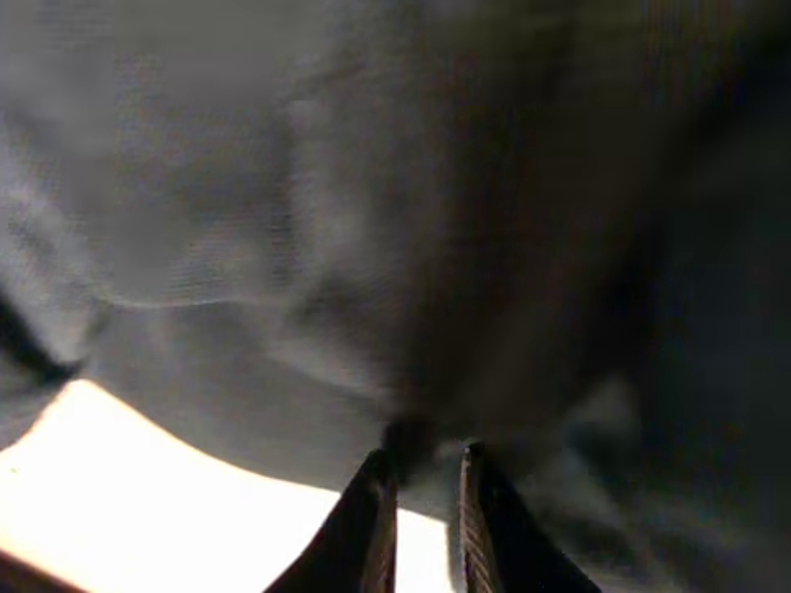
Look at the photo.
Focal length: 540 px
**Give the horizontal offset in the image from the fingertips to the dark cloth at [307, 287].**
Left 1.8cm

**What is the vertical displacement of the dark cloth at [307, 287] from the gripper axis in the gripper's own frame?**
Up 3.7cm

